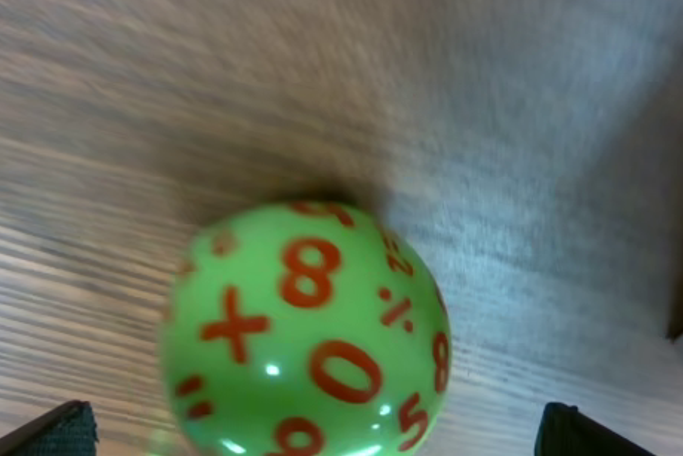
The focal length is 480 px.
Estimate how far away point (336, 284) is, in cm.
8.4
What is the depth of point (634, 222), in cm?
13.2
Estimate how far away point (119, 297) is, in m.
0.149
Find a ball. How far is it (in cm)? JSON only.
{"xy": [306, 343], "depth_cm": 8.1}
